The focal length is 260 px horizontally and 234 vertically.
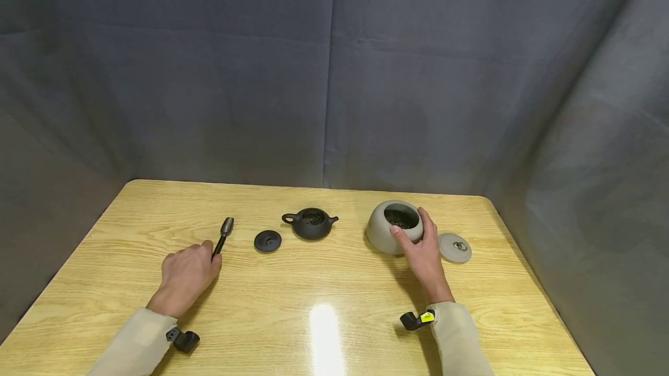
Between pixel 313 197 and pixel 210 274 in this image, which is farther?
pixel 313 197

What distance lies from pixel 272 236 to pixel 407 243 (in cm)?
28.7

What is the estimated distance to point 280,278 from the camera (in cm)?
53.0

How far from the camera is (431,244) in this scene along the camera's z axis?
50.2 centimetres

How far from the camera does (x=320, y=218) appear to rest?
629 mm

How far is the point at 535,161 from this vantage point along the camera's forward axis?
565 mm

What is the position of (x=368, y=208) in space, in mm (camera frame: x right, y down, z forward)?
(92, 56, 680)

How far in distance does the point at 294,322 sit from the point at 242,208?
31.2 centimetres

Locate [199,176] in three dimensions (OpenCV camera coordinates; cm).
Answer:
(-33.7, -3.4, 66.4)

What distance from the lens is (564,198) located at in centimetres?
50.5

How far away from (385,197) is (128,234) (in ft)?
2.005

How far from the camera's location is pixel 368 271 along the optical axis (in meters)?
0.562

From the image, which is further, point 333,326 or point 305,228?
point 305,228

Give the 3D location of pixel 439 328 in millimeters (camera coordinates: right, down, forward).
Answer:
(172, 248, 420)

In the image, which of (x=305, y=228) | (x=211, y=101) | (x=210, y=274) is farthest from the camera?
(x=305, y=228)

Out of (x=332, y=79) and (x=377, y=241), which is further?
(x=377, y=241)

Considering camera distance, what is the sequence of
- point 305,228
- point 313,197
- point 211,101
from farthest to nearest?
point 313,197 → point 305,228 → point 211,101

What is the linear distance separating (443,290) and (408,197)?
0.314 m

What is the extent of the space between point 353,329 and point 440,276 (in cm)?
18.8

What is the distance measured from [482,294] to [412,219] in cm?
22.1

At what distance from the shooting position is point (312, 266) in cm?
55.5

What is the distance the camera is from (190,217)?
61.3 centimetres

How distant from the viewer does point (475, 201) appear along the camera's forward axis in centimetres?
73.6
